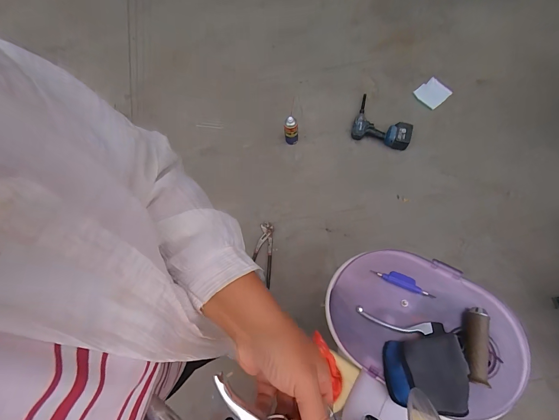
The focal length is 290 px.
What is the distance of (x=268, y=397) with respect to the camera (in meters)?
0.30

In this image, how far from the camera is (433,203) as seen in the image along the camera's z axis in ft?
4.42

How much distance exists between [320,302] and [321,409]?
108.6cm

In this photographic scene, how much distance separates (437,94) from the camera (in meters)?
1.57

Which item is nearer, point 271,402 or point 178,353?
point 178,353

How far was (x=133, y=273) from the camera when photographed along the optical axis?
0.20m

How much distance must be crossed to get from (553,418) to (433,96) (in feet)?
4.95

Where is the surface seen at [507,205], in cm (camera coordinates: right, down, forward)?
(107.5, -2.1, 137.0)

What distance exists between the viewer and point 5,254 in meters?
0.13

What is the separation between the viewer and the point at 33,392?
157 millimetres

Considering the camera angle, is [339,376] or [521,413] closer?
[339,376]

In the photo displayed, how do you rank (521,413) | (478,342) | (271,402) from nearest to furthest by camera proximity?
1. (271,402)
2. (478,342)
3. (521,413)

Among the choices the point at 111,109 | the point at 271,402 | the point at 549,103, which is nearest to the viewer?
the point at 111,109

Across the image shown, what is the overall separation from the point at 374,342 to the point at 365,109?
4.129 ft

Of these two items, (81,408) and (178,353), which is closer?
(81,408)

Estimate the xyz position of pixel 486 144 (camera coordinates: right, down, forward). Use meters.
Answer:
(1.182, -0.374, 1.654)

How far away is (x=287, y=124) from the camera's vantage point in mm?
1369

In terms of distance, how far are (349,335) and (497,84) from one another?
1.71 meters

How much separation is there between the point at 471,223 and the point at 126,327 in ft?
4.87

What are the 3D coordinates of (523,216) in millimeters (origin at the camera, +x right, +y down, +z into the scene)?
(1129, 29, 1344)

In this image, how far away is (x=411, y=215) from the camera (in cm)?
134.1

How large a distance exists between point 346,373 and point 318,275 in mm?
691

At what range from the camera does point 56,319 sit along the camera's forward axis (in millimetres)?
163
